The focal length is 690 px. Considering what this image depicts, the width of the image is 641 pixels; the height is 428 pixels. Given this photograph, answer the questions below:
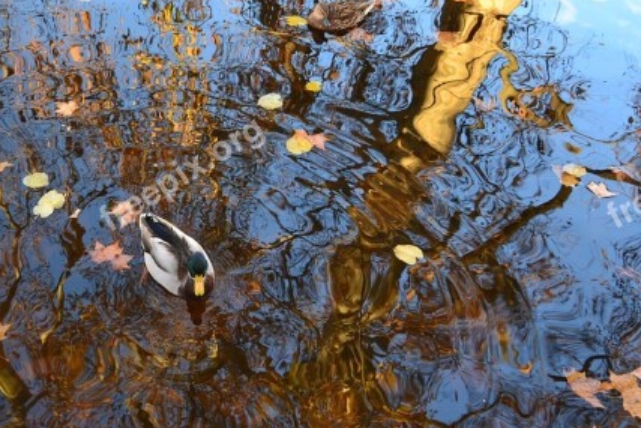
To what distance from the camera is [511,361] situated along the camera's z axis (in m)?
3.65

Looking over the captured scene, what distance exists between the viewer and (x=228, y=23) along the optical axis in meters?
5.81

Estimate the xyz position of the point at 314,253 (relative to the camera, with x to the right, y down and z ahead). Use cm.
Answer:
(-4, 22, 401)

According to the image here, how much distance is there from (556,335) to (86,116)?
3237mm

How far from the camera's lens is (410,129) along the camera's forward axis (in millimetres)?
4940

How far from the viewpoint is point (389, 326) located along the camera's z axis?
369 centimetres

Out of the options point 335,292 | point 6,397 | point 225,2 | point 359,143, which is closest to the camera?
point 6,397

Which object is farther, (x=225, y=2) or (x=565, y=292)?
(x=225, y=2)

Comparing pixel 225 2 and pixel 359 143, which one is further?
pixel 225 2

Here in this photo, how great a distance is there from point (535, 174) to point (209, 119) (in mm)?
2197

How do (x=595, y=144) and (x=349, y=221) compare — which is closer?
(x=349, y=221)

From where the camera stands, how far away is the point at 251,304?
3.68m

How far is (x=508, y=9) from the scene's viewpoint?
21.1 ft

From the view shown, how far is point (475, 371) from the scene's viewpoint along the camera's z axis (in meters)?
3.56

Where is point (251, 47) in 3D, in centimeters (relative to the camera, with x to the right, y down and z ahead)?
(-56, -134, 556)

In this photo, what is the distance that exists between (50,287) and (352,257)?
169cm

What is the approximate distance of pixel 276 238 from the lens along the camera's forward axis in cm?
407

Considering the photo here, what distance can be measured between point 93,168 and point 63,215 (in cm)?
45

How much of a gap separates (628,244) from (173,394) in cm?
287

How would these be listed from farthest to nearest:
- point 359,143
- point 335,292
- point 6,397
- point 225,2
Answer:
point 225,2
point 359,143
point 335,292
point 6,397

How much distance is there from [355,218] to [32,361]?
203 centimetres

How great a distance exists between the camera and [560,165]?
489cm

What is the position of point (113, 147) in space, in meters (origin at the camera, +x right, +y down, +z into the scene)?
(-1.38, -0.44, 4.47)
